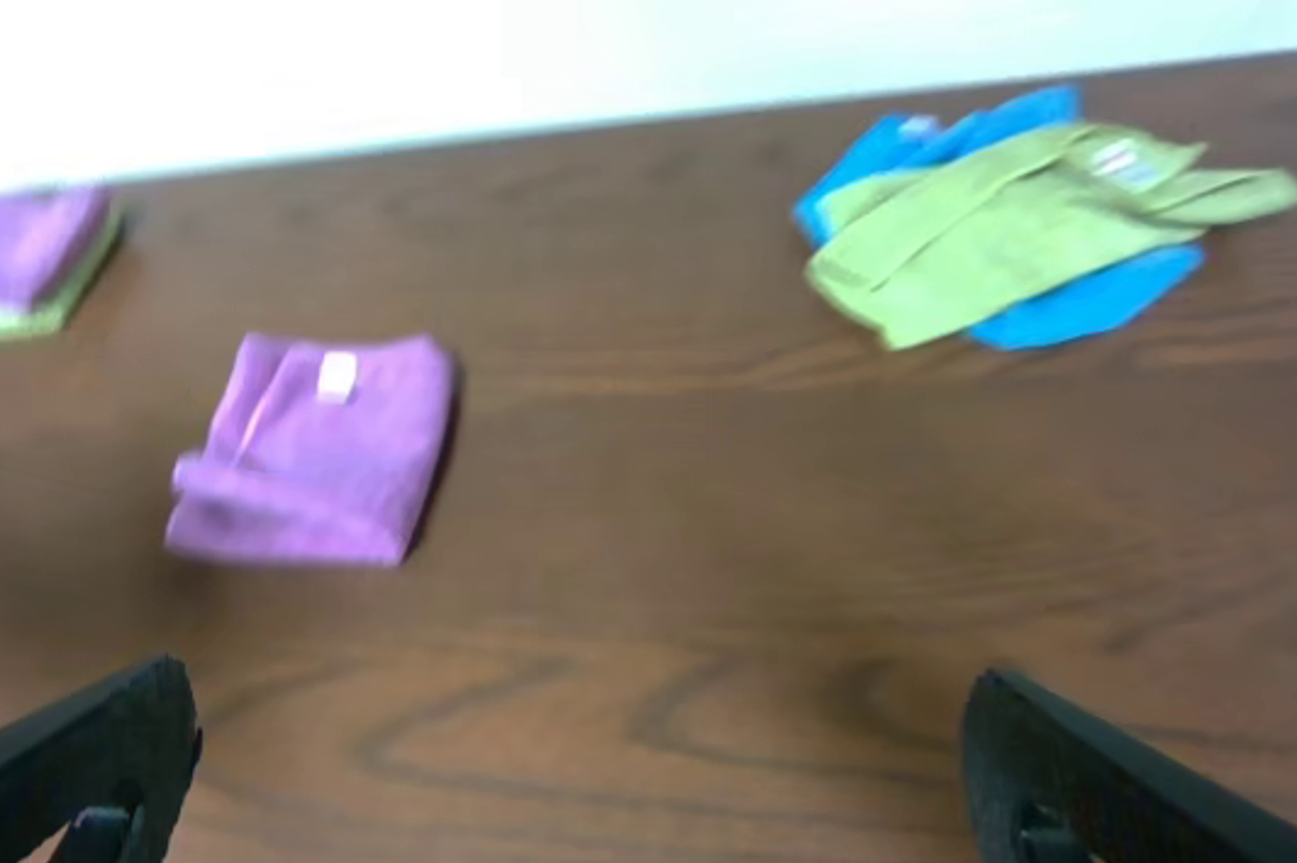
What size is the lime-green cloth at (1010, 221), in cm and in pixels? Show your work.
Physical size ≈ 27.3 cm
Opposite edges: (814, 287), (1196, 160)
Size in the image = √((1196 - 814)² + (287 - 160)²) = 403 px
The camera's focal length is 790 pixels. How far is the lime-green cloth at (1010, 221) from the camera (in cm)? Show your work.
Depth = focal length × physical size / size in the image = 790 × 27.3 / 403 = 53.5 cm
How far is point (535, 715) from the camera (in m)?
0.38
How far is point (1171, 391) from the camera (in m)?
0.45
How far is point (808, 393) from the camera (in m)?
0.49
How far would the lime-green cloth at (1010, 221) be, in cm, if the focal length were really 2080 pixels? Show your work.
Depth = focal length × physical size / size in the image = 2080 × 27.3 / 403 = 140.9 cm
